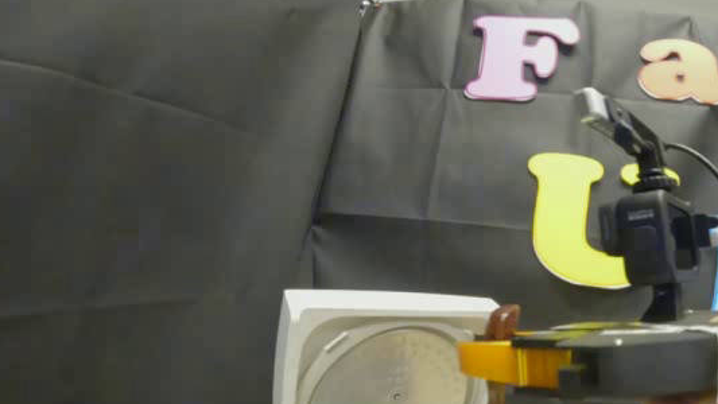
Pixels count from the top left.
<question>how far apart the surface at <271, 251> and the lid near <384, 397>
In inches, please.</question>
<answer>~25.5 inches</answer>
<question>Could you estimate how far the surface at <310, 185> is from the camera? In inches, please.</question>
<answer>~44.0 inches</answer>
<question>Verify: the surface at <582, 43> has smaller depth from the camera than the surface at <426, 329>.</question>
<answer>No</answer>
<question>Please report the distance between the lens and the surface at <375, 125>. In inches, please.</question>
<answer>~46.7 inches</answer>
